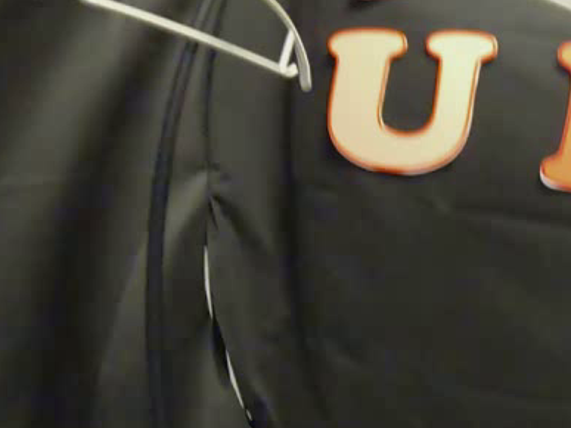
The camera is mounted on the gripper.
### Compute the depth of the spot at (409,59) in camera coordinates.
Looks like 0.829 meters.

### In this picture, how far from the camera is the spot at (292,393)?
1.023 meters or so.

### Give the depth of the spot at (298,126) relative to the camera.
It's 0.958 meters away.

